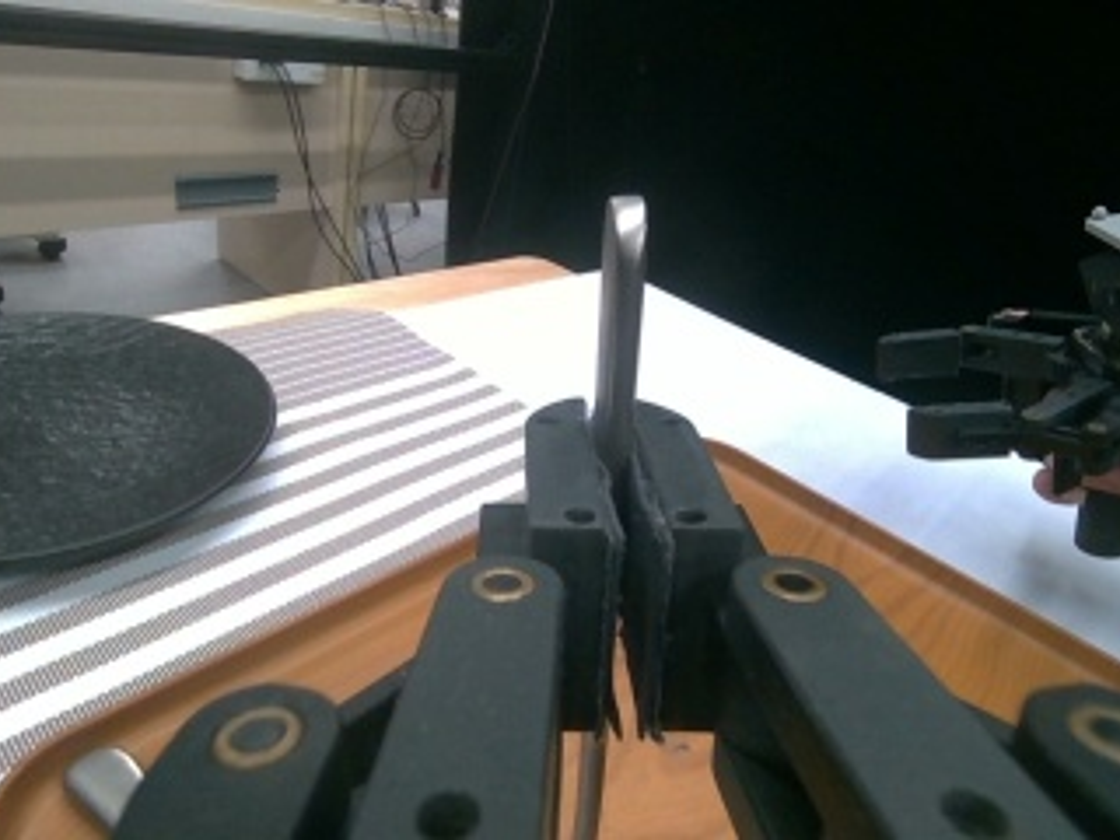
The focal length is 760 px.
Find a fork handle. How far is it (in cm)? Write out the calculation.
Pixel: (621, 295)
Edge pixels: (612, 470), (627, 198)
Apparent size = √((627 − 612)² + (470 − 198)²) = 272 px
True size ≈ 3.2 cm
Distance = focal length × true size ÷ apparent size = 760 × 3.2 ÷ 272 = 8.9 cm
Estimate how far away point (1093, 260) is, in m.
0.338
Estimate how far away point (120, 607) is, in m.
0.283
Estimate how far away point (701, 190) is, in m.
1.455
